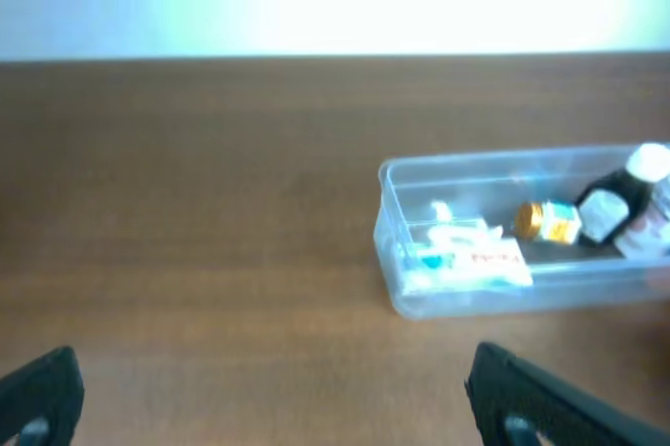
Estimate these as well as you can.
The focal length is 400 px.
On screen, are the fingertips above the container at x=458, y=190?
no

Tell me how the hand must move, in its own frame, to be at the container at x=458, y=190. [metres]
0.186 meters to the right; 0.080 meters down; 0.319 meters forward

